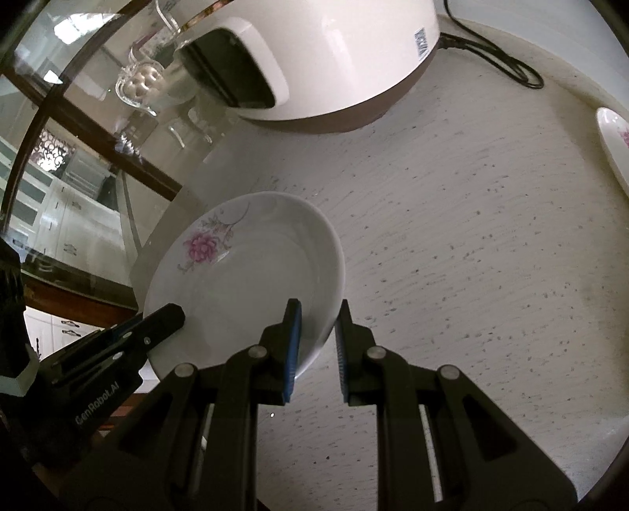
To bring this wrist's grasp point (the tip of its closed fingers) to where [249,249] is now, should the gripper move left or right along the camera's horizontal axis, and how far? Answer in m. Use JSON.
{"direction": "left", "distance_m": 0.045}

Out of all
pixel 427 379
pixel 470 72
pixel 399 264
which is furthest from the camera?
pixel 470 72

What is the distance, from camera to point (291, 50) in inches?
4.30

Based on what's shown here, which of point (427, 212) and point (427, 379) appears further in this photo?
point (427, 212)

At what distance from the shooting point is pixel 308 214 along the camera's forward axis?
0.440ft

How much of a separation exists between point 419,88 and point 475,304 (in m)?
0.20

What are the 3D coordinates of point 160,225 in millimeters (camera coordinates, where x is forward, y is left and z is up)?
(239, 180, 27)

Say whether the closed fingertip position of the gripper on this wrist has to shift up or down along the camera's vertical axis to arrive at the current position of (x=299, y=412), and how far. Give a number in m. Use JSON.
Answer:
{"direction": "down", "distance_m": 0.067}

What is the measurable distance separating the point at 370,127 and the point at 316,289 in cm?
14.4

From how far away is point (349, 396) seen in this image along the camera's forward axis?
6.4 cm

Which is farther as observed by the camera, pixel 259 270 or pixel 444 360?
pixel 259 270

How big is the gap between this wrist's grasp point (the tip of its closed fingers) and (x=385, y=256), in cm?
5.1

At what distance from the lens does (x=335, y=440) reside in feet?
0.37

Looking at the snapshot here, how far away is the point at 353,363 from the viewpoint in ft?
0.24

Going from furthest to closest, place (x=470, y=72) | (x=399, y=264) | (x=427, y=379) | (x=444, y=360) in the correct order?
(x=470, y=72) → (x=399, y=264) → (x=444, y=360) → (x=427, y=379)

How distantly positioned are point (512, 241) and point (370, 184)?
102mm

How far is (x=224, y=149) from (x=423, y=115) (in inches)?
8.38

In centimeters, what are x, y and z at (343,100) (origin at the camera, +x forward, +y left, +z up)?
(14.7, -1.9, 10.5)

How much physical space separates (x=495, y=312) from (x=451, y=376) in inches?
2.60

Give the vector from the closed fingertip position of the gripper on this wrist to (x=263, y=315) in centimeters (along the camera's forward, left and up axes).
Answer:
(0.3, 3.1, -0.1)

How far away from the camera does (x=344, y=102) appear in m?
0.15

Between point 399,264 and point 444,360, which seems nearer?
point 444,360

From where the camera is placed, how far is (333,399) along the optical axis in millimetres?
126

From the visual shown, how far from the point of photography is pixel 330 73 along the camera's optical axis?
5.03 inches

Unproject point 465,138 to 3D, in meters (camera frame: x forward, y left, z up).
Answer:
(0.147, -0.115, 0.085)

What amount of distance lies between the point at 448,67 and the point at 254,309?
1.006ft

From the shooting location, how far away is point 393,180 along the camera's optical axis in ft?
0.51
